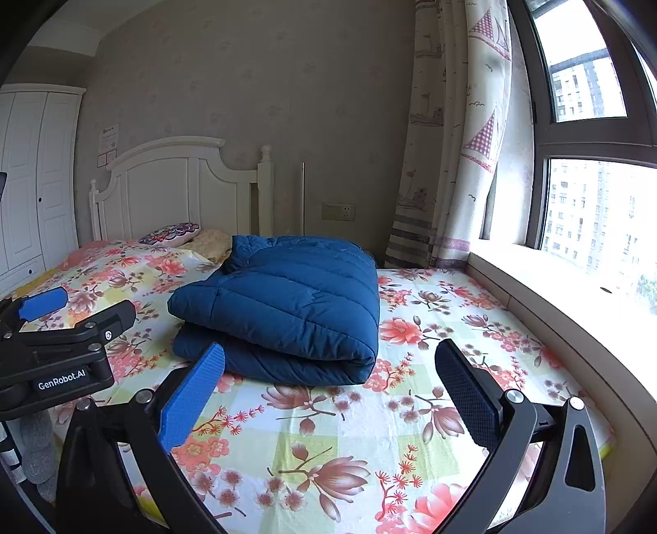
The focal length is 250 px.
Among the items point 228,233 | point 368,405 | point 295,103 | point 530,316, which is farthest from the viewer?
point 228,233

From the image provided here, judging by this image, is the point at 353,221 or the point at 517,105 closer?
the point at 517,105

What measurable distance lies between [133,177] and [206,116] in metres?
0.657

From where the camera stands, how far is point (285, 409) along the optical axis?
24.3cm

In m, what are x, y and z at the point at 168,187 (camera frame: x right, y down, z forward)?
(-0.981, -0.509, 1.252)

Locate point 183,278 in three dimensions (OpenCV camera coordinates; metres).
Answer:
(-0.370, 0.018, 0.563)

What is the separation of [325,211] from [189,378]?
4.261ft

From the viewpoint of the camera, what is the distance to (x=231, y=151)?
1222mm

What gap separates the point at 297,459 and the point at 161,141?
1.686 m

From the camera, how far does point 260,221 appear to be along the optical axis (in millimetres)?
1306

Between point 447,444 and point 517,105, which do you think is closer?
point 447,444

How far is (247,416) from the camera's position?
22.8cm

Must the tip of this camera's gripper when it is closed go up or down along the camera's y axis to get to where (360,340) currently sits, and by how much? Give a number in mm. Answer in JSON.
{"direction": "down", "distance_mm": 34}

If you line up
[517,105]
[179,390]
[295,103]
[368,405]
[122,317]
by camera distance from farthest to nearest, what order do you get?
[295,103] > [517,105] > [368,405] > [122,317] > [179,390]

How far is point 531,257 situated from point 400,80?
1108 mm

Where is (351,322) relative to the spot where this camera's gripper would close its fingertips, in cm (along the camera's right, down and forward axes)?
(2.2, 1.7, 13.5)

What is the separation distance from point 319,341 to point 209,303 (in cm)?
12.9

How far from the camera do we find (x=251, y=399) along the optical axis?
0.824 feet

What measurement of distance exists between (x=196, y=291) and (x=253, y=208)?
1130 millimetres

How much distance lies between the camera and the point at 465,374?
3.17 inches

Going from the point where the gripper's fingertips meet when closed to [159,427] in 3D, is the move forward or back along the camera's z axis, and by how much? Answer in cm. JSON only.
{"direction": "back", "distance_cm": 7.6}

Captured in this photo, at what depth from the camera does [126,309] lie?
12.4 cm

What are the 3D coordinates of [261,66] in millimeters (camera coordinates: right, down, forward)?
(-389, -1157, 1047)

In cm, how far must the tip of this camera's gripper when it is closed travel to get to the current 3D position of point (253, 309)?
15.2

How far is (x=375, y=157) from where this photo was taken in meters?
1.223

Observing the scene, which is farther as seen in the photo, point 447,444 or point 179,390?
point 447,444

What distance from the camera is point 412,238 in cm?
101.6
